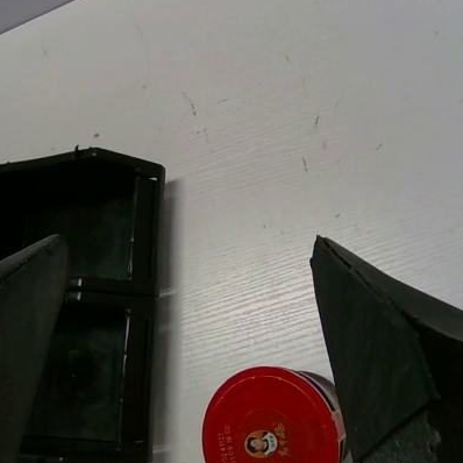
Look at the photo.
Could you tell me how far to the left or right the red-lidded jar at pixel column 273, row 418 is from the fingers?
right by 1.5 inches

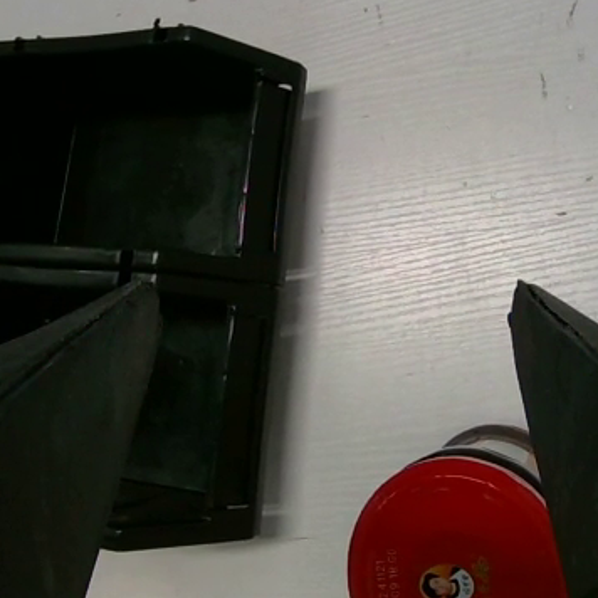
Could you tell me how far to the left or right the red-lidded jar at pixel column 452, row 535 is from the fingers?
right by 1.3 inches

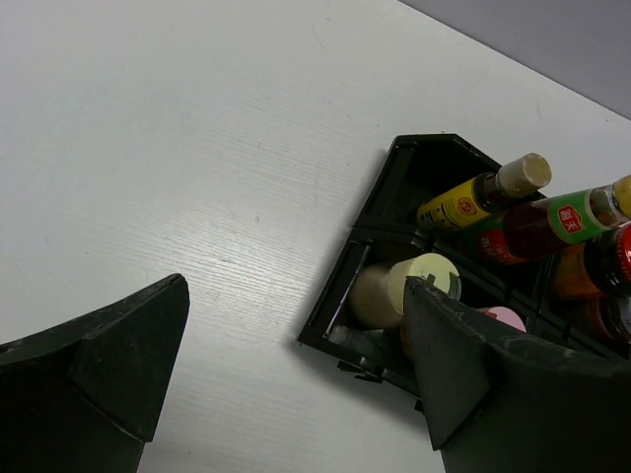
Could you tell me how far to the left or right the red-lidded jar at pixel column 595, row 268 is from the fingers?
right by 10.5 inches

